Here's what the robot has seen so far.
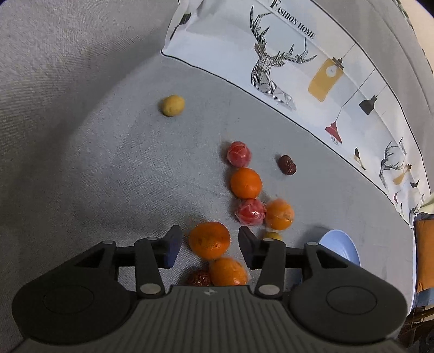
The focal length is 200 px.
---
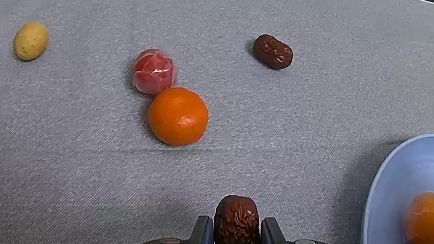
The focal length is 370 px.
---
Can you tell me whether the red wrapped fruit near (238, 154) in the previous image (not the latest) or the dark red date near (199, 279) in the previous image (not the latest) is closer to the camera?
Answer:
The dark red date
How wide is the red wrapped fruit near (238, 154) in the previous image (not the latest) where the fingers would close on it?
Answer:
3.1 cm
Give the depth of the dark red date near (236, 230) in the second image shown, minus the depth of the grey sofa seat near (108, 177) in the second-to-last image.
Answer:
-3.7 cm
